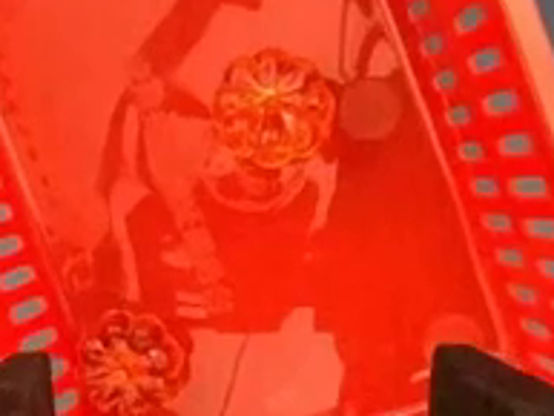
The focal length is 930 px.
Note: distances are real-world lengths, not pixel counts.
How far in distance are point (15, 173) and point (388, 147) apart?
79mm

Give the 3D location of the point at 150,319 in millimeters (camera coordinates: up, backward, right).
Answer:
(-24, -200, -28)

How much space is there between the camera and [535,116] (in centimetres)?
13.8

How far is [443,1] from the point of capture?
6.32 inches

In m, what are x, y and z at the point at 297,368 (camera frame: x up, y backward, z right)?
(-0.034, -0.198, 0.004)

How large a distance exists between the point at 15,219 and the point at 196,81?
0.158 ft

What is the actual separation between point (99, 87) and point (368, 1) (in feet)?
0.190

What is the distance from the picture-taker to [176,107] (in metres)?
0.197

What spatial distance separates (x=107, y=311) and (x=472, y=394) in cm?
11.8

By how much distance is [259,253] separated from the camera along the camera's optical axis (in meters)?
0.197

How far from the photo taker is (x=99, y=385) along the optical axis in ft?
0.647

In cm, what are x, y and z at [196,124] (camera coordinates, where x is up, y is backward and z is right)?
(1.7, -19.6, -1.7)

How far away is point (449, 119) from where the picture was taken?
0.182 m

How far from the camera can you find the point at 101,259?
0.656 feet

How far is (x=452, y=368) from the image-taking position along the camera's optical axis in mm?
102

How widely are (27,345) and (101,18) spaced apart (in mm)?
70

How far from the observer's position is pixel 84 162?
0.199 meters

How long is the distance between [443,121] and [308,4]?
0.036m
